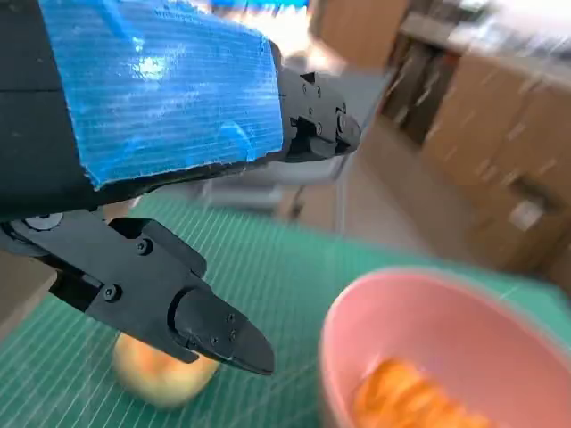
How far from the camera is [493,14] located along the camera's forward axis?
2374 millimetres

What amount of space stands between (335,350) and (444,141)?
247.5 centimetres

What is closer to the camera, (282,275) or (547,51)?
(282,275)

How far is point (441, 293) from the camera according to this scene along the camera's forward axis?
0.308 m

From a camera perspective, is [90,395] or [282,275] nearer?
[90,395]

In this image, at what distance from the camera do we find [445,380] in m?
0.306

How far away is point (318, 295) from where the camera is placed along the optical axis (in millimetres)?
385

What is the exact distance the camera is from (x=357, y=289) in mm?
279

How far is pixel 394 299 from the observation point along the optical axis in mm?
305

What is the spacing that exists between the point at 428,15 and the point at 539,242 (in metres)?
2.148

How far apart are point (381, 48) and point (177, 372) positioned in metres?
3.355

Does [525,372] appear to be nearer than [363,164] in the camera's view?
Yes

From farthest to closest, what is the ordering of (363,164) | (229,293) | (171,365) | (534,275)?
(363,164) → (534,275) → (229,293) → (171,365)

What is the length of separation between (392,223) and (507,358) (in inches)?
64.98

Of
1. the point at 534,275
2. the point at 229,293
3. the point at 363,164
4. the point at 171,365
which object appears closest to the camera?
the point at 171,365

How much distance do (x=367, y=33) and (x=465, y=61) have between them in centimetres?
100.8

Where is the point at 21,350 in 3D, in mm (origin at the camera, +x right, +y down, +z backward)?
(-205, 105, -271)

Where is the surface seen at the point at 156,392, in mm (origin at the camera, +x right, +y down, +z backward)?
(-90, 124, -244)

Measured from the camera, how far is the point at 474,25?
247.3 cm

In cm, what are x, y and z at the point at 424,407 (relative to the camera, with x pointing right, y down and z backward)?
(9.7, 13.3, -24.0)

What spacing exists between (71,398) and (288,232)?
291mm

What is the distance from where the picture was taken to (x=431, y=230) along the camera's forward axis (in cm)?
190.8

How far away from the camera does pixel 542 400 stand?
26.3 centimetres
